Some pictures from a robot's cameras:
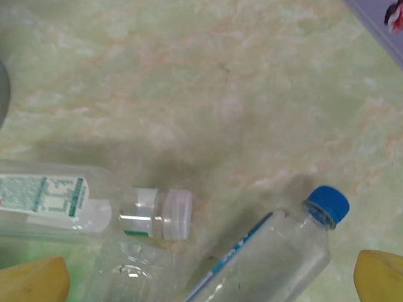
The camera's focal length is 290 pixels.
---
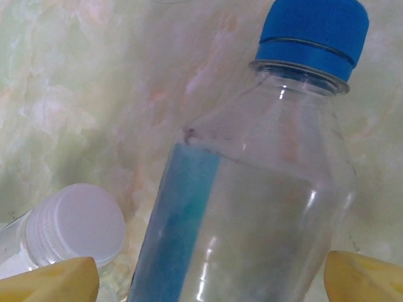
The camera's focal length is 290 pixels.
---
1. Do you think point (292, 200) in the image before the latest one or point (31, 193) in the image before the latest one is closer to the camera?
point (31, 193) in the image before the latest one
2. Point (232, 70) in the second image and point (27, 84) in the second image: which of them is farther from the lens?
point (27, 84) in the second image
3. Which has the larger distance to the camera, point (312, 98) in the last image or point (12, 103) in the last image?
point (12, 103) in the last image
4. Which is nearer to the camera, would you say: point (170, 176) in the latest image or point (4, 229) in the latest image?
point (170, 176) in the latest image
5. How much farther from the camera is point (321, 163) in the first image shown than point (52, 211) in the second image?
15.9 cm
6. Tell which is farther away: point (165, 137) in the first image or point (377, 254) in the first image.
point (165, 137) in the first image
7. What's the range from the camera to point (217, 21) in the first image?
35.9 cm
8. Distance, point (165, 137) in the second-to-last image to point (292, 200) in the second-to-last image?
13.8 cm
